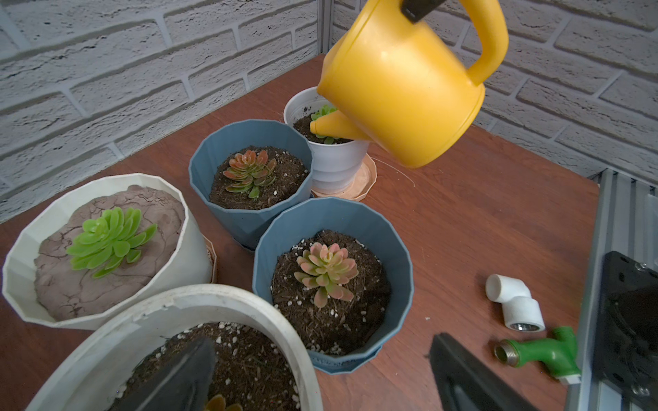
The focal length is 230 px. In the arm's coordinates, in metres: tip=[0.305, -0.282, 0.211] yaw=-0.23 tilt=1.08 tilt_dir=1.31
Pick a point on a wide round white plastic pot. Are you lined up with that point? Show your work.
Wide round white plastic pot: pixel (188, 269)
Where the gripper would land if lowered vertically: (317, 357)
Error right in the picture ~ -0.123 m
Error up in the picture ~ 0.072 m
Picture right, in the arm's axes = (cos(yaw), sin(yaw)) = (cos(-0.23), sin(-0.23)) = (0.974, -0.228)
Picture up, in the arm's axes = (-sin(yaw), cos(yaw)) = (0.228, 0.974)
Move = error right * picture right + error up * picture up = -0.123 * (0.974, -0.228) + 0.072 * (0.228, 0.974) = (-0.103, 0.098) m
New position = tip + move = (0.305, -0.282) + (-0.103, 0.098) = (0.202, -0.184) m
Distance to move = sqrt((-0.103)**2 + 0.098**2) = 0.142 m
Lined up (within 0.02 m)? 0.142 >= 0.02, so no
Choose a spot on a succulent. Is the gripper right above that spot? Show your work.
Succulent: pixel (330, 270)
Where the gripper would land if lowered vertically: (317, 357)
Error right in the picture ~ 0.013 m
Error up in the picture ~ 0.072 m
Picture right, in the arm's axes = (cos(yaw), sin(yaw)) = (cos(-0.23), sin(-0.23)) = (0.974, -0.228)
Picture up, in the arm's axes = (-sin(yaw), cos(yaw)) = (0.228, 0.974)
Move = error right * picture right + error up * picture up = 0.013 * (0.974, -0.228) + 0.072 * (0.228, 0.974) = (0.029, 0.067) m
New position = tip + move = (0.305, -0.282) + (0.029, 0.067) = (0.334, -0.215) m
Distance to move = sqrt(0.029**2 + 0.067**2) = 0.073 m
Lined up (within 0.02 m)? 0.073 >= 0.02, so no
